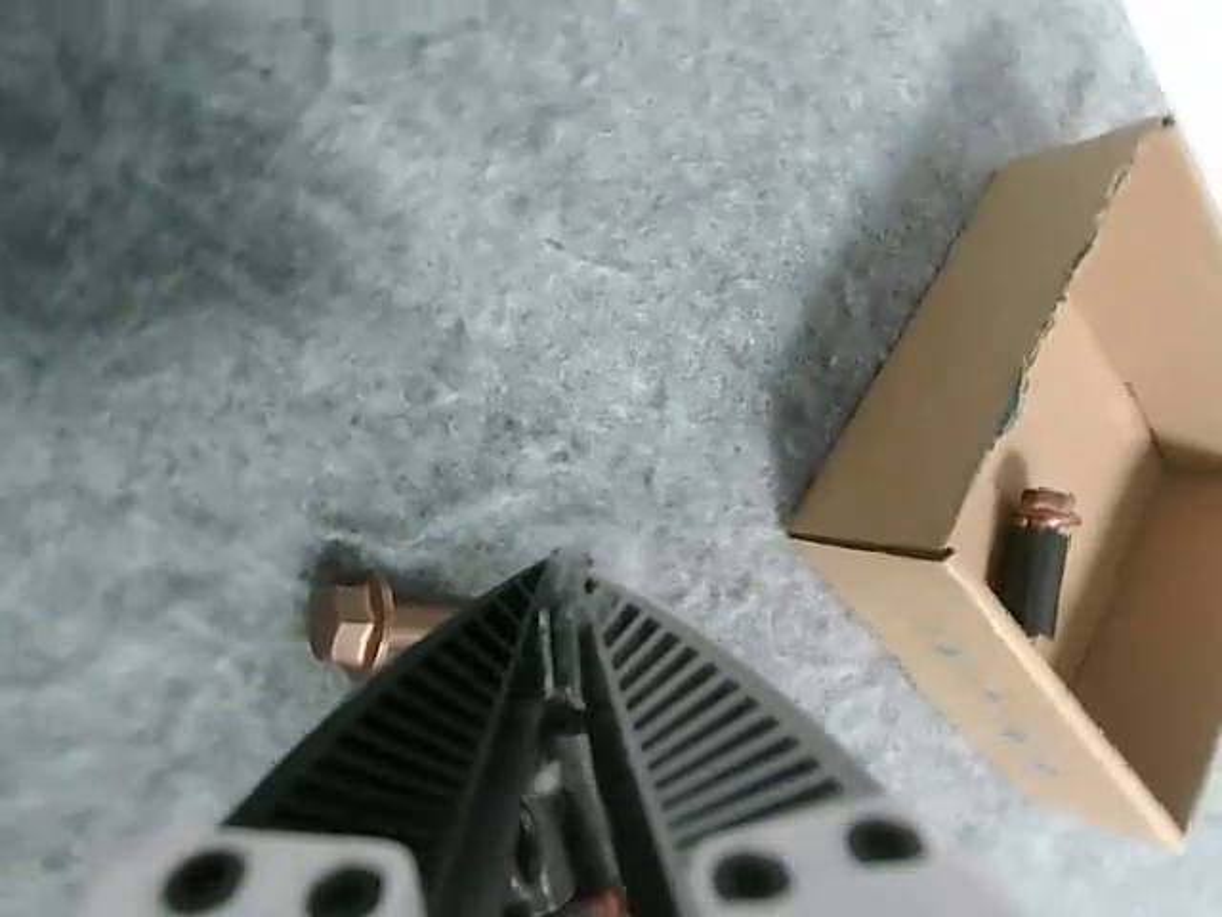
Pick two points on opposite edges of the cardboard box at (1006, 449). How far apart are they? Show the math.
Physical size ≈ 18.9 cm
Edges: (1006, 169), (1006, 772)
Size in pixels = 772 - 169 = 603 px
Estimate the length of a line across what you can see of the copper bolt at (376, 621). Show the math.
Physical size ≈ 1.7 cm
Edges: (355, 676), (390, 587)
Size in pixels = √((390 - 355)² + (676 - 587)²) = 96 px
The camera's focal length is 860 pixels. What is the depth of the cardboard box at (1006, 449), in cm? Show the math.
Depth = focal length × physical size / size in pixels = 860 × 18.9 / 603 = 27.0 cm
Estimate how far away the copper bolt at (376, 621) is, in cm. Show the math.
Depth = focal length × physical size / size in pixels = 860 × 1.7 / 96 = 15.2 cm
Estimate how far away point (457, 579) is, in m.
0.178
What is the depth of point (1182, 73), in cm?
32.8
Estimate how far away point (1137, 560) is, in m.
0.321
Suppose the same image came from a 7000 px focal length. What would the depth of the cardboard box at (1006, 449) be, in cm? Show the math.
Depth = focal length × physical size / size in pixels = 7000 × 18.9 / 603 = 219.4 cm
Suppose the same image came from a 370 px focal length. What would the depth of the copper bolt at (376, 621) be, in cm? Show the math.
Depth = focal length × physical size / size in pixels = 370 × 1.7 / 96 = 6.6 cm
